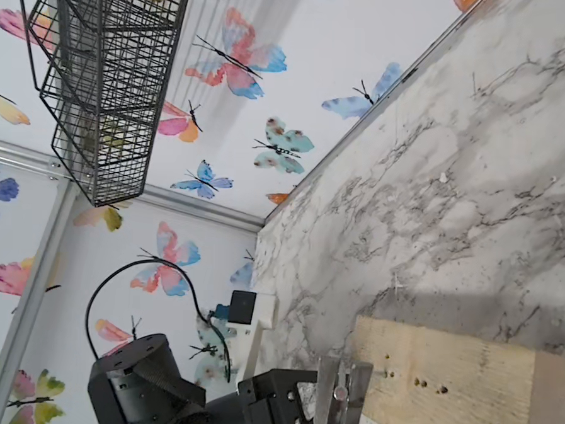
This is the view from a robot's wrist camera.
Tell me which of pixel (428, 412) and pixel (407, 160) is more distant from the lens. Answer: pixel (407, 160)
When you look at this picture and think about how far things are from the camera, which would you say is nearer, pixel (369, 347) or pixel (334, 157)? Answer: pixel (369, 347)
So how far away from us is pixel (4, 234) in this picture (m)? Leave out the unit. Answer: 0.826
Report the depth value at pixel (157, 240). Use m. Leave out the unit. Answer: 0.930
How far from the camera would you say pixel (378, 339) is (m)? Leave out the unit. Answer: 0.367
